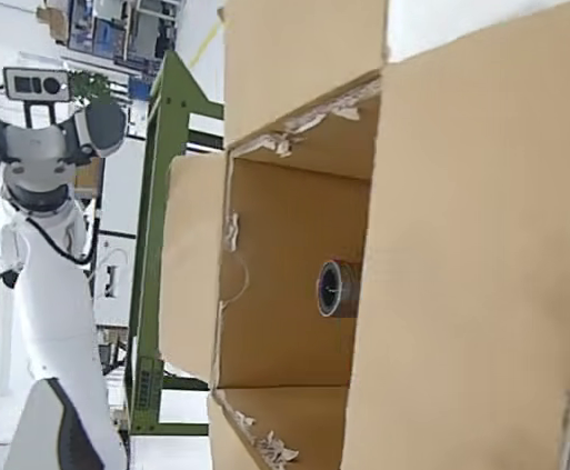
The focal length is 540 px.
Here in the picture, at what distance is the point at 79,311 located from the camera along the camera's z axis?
691 mm

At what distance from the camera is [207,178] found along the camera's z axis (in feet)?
1.821

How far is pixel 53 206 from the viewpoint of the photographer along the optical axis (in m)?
0.671

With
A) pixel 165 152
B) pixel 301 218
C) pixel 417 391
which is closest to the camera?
pixel 417 391

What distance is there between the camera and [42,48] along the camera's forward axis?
6294 mm

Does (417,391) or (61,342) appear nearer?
(417,391)

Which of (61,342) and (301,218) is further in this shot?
(61,342)

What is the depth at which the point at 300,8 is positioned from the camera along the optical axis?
321 mm

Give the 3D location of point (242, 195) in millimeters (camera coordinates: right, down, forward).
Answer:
(-42, -36, 527)

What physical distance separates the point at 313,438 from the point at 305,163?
24.7 cm

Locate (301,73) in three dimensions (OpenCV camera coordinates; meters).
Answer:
(0.008, -0.089, 0.323)

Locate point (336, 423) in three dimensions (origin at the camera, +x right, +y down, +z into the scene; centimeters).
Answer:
(3.8, 15.8, 42.9)

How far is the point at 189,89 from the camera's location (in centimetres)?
104.7

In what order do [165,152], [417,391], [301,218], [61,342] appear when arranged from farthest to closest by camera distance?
[165,152] > [61,342] > [301,218] > [417,391]

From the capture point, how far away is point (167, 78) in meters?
1.036

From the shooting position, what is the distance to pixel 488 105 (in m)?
0.176

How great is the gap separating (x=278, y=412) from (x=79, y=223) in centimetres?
38.7

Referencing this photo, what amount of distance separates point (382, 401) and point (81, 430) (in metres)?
0.138

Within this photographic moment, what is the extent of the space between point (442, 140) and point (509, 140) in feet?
0.108

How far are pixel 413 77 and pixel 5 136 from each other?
495 millimetres

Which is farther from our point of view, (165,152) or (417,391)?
(165,152)

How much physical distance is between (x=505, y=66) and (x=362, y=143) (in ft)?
0.668

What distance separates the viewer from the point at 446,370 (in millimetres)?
181
